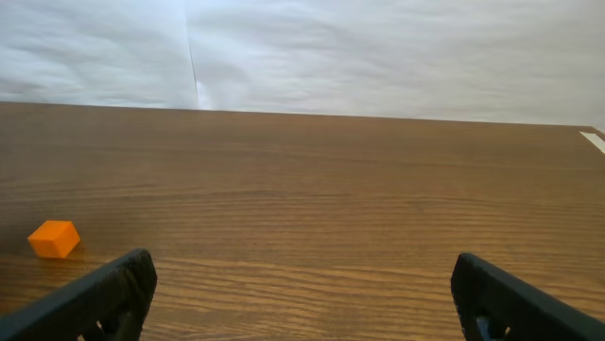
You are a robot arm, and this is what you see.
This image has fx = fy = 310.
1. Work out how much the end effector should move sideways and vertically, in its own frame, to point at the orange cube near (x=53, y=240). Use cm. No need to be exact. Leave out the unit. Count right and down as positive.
-24, 12
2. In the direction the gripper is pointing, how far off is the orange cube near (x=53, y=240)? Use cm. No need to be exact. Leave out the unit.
15
